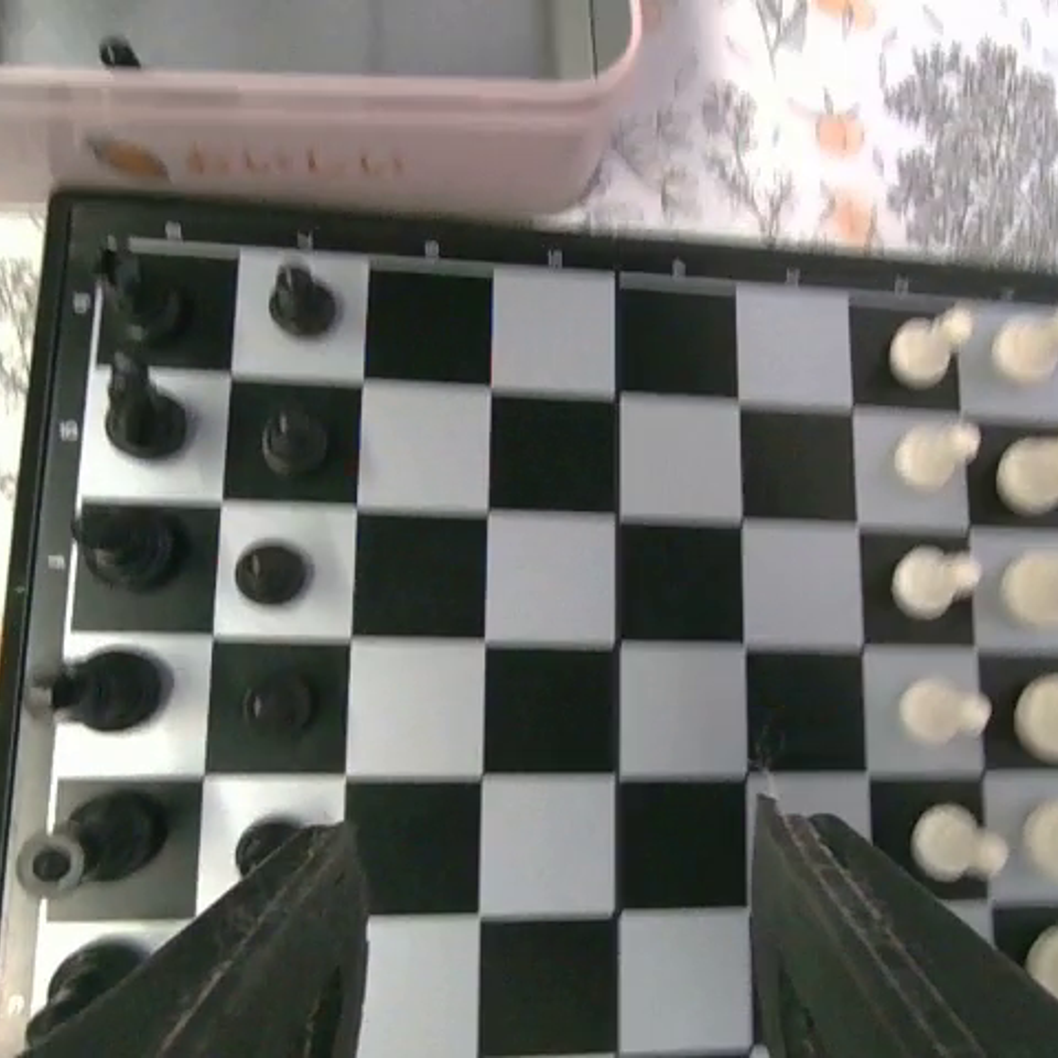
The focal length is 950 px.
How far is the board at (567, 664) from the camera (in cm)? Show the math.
Real span ≈ 24.7 cm
Opposite edges: (8, 619), (1014, 701)
Span in pixels = √((1014 − 8)² + (701 − 619)²) = 1009 px
Depth = focal length × real span ÷ span in pixels = 950 × 24.7 ÷ 1009 = 23.3 cm
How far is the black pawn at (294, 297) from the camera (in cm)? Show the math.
Real span ≈ 1.7 cm
Opposite edges: (275, 279), (327, 330)
Span in pixels = √((327 − 275)² + (330 − 279)²) = 73 px
Depth = focal length × real span ÷ span in pixels = 950 × 1.7 ÷ 73 = 22.1 cm
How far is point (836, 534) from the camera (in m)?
0.25
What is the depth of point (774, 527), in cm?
24.3
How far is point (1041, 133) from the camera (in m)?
0.29
